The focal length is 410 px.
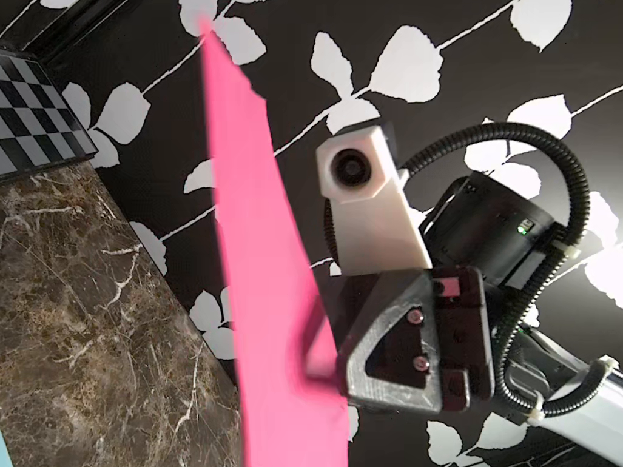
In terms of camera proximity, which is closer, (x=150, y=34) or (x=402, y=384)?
(x=402, y=384)

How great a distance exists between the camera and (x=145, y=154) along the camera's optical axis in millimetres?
657

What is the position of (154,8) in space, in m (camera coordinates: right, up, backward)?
(-0.244, 0.324, -0.616)

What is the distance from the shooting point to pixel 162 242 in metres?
0.688

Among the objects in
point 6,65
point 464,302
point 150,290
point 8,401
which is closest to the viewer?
point 464,302

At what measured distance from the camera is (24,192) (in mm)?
394

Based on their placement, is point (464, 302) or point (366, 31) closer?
point (464, 302)

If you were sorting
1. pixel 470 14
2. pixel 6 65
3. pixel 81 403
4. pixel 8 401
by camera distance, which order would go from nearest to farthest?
pixel 8 401 < pixel 81 403 < pixel 6 65 < pixel 470 14

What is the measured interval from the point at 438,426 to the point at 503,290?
2.010 feet

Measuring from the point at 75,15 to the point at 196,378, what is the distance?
53.8cm

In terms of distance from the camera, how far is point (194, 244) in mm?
693

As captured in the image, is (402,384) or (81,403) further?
(81,403)

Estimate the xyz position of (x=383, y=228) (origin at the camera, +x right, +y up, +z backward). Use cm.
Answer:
(3.2, 0.1, -20.6)

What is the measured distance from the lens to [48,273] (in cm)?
36.7

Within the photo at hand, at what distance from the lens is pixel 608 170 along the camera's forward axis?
2.368 ft

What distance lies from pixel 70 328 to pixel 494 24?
0.684 meters

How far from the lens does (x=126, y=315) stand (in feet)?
1.509

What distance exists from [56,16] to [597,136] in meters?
0.826

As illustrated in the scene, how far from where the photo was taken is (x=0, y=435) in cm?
23.8

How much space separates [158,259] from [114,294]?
24.0 cm

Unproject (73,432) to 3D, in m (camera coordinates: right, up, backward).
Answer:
(-0.197, -0.154, -0.299)

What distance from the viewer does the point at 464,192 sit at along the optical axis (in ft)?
0.898

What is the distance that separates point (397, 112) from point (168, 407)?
1.712 feet
